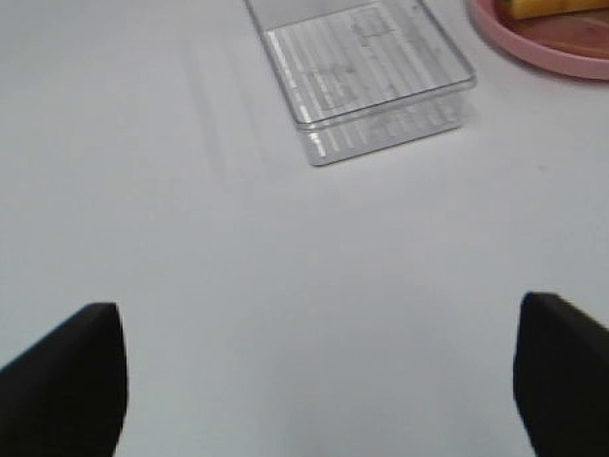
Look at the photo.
The spot at column 371, row 323 lies at roughly 39.9 cm from the camera.
The distance separating the spot at column 385, row 221 and the spot at column 441, row 105 is roughly 9.5 cm.
The camera sees the spot at column 441, row 105 at a depth of 46.0 cm.
Straight-line distance, the spot at column 241, row 287 to the spot at column 208, row 183: 9.4 cm.
From the viewpoint of this photo, the spot at column 228, row 395 is 38.2 cm away.
